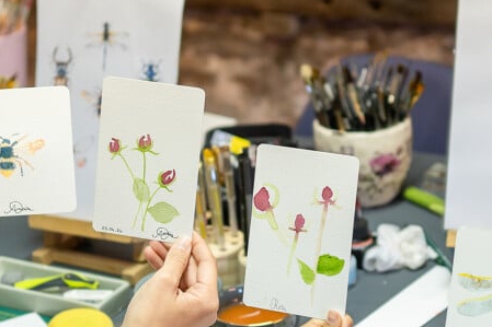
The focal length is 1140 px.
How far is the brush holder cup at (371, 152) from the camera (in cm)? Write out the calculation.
Endpoints: (313, 145), (412, 145)
True size ~ 19.2 cm
Size in pixels = 412 - 313 = 99 px
Distance from the camera = focal length * true size / size in pixels = 1140 * 19.2 / 99 = 221.1 cm
